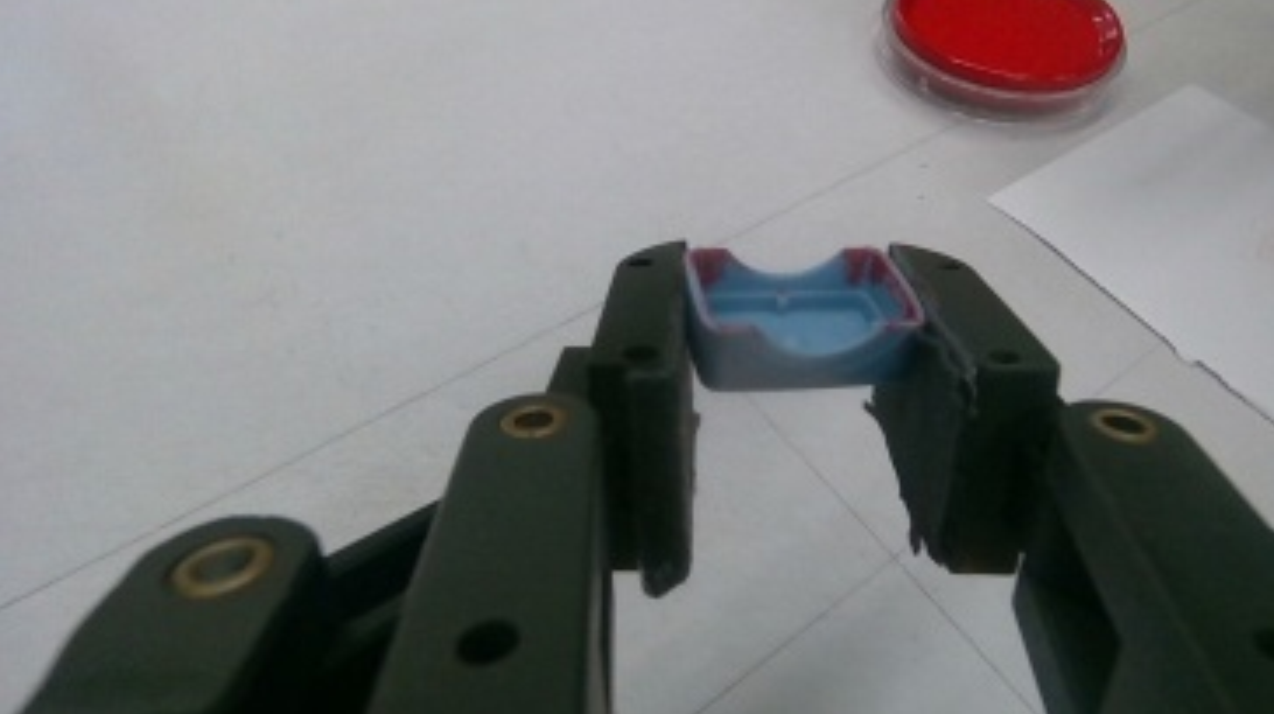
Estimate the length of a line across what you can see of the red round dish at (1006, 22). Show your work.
Actual size: about 7.6 cm
Opposite edges: (894, 28), (1121, 28)
Apparent size = 1121 - 894 = 227 px
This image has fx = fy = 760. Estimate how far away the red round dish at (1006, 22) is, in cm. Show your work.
Distance from the camera = focal length * actual size / apparent size = 760 * 7.6 / 227 = 25.4 cm
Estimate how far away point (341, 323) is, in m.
0.178
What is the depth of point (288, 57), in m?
0.238
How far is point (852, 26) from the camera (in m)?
0.265
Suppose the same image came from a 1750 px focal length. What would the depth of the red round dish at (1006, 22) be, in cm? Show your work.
Distance from the camera = focal length * actual size / apparent size = 1750 * 7.6 / 227 = 58.6 cm
